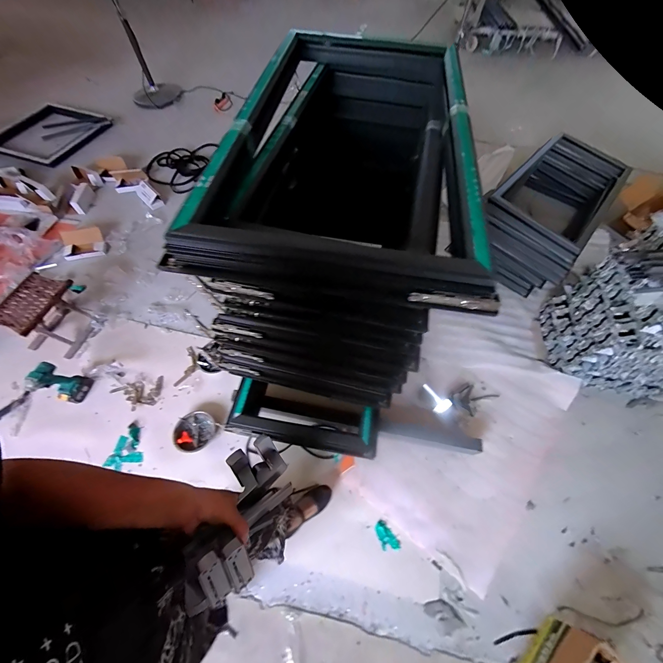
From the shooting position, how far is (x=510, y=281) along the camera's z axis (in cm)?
181.0

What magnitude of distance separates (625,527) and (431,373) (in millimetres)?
1013

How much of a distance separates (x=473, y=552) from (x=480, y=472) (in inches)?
12.14

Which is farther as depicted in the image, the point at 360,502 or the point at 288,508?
the point at 360,502

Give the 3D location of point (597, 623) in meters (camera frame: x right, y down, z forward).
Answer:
(1.019, 1.121, 1.105)

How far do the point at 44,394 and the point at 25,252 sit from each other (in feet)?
3.53

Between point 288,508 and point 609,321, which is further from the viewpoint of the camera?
point 609,321

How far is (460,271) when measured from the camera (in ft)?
1.48

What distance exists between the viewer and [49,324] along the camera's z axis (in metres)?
1.56

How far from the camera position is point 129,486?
388 millimetres

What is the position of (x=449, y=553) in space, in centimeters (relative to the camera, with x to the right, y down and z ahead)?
(47.9, 89.9, 116.5)

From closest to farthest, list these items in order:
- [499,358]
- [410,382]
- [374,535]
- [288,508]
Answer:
[288,508]
[374,535]
[410,382]
[499,358]

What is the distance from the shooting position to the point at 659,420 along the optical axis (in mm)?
1473

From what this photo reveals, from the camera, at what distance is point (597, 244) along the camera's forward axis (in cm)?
199.6

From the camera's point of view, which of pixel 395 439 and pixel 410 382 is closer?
pixel 395 439

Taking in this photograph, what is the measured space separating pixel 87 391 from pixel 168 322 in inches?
19.32

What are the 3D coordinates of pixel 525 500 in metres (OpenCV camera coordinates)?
(0.841, 0.732, 1.249)

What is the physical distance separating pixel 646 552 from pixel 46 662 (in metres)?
1.99

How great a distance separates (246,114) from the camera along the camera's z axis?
2.096 ft

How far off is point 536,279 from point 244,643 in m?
2.22

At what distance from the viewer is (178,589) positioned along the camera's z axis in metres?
0.49

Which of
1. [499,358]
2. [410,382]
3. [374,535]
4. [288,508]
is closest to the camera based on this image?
[288,508]

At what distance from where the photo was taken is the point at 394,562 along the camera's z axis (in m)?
1.14
